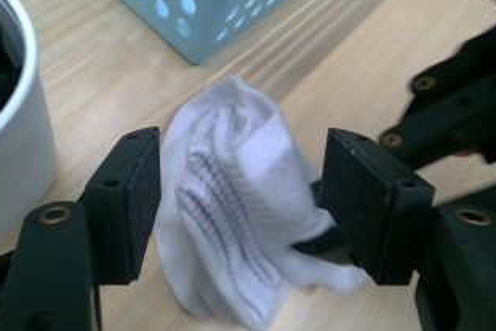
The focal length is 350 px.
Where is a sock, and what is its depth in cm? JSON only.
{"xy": [240, 203], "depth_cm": 12.7}
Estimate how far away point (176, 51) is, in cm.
19.6
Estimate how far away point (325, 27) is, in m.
0.238
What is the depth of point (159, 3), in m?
0.175
